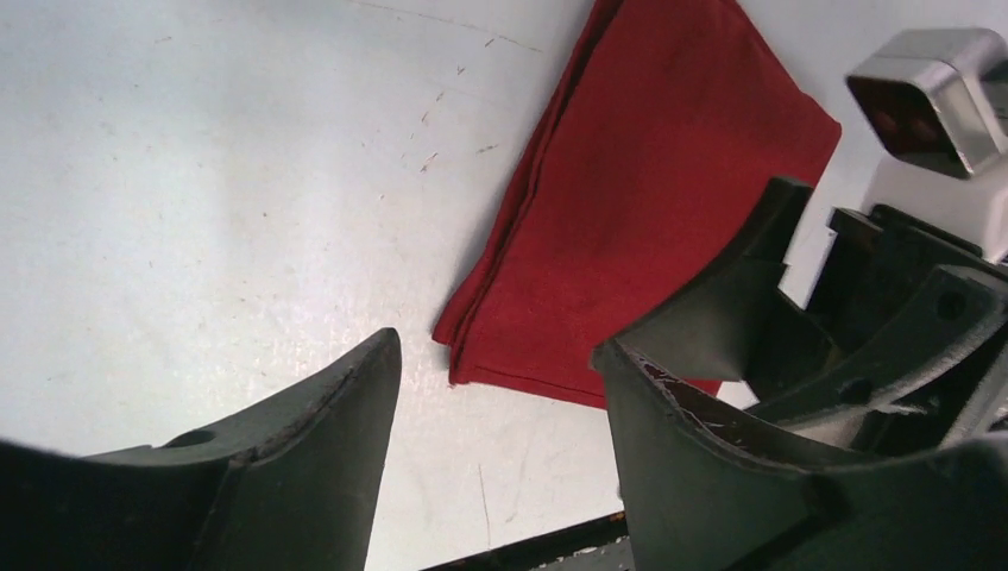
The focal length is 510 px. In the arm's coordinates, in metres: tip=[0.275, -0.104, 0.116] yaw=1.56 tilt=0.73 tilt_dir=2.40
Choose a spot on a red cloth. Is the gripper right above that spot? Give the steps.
Red cloth: at (680, 118)
Where the gripper would land: (379, 254)
Offset right in the image ≈ 0.187 m
Offset up in the image ≈ 0.057 m
Image right, in the arm's axes = (cos(yaw), sin(yaw)) = (cos(1.56), sin(1.56)) = (0.011, 1.000)
Image up, in the arm's axes = (-sin(yaw), cos(yaw)) = (-1.000, 0.011)
Move = offset right × image right + offset up × image up = 0.187 × (0.011, 1.000) + 0.057 × (-1.000, 0.011) = (-0.055, 0.188) m
Goal = tip + move = (0.275, -0.104) + (-0.055, 0.188) = (0.220, 0.084) m
Distance to move = √((-0.055)² + 0.188²) = 0.196 m
Lined up (within 0.02 m)? 0.196 ≥ 0.02, so no
